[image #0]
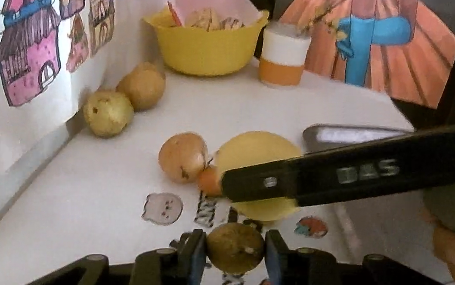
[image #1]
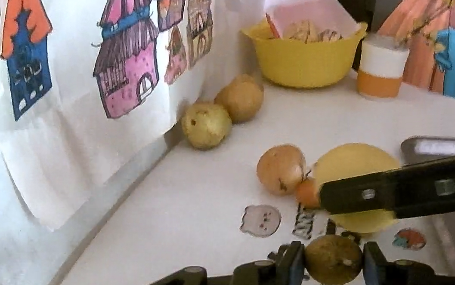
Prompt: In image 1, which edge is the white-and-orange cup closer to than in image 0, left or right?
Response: right

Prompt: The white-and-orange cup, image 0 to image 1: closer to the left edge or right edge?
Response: right edge

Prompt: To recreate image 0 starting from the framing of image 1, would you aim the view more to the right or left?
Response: right

